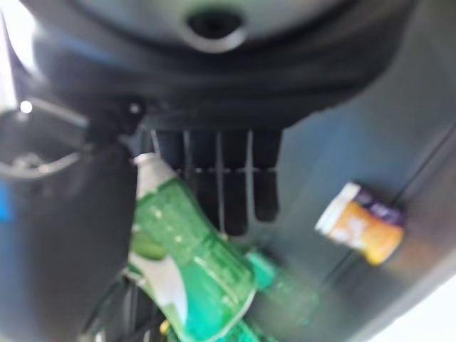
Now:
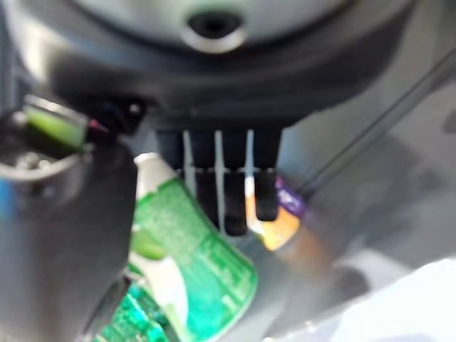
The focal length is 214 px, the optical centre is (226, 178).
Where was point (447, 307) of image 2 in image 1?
out of view
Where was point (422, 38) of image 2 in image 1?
out of view
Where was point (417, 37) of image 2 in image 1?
out of view
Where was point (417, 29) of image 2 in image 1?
out of view
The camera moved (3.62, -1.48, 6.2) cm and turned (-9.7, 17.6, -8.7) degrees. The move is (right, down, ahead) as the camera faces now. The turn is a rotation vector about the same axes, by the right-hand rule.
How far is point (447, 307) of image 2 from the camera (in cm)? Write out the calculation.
Same point in image 1: out of view, so can't triangulate
Estimated depth ~ 5.6 cm
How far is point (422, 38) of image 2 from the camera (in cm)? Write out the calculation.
Same point in image 1: out of view, so can't triangulate
Estimated depth ~ 22.3 cm
